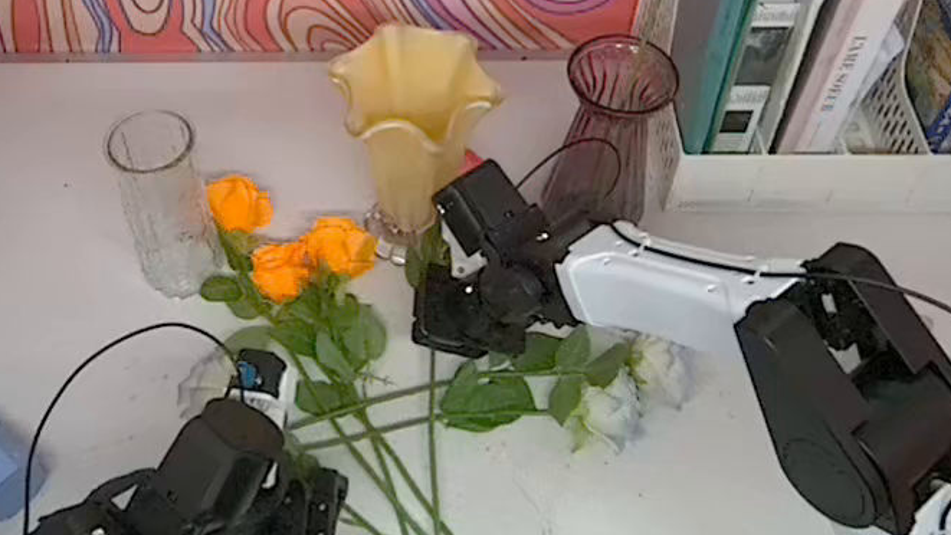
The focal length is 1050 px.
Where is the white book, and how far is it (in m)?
(866, 19), 0.916 m
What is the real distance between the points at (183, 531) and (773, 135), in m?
0.675
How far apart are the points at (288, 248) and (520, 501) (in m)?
0.312
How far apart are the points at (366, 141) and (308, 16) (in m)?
0.389
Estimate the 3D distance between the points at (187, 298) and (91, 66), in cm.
36.8
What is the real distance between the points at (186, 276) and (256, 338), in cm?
9.1
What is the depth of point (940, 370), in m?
0.570
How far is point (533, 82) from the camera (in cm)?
90.5
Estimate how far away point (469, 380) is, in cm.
94.4
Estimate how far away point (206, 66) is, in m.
1.243
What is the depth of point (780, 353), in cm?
54.9
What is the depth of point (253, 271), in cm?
100.2
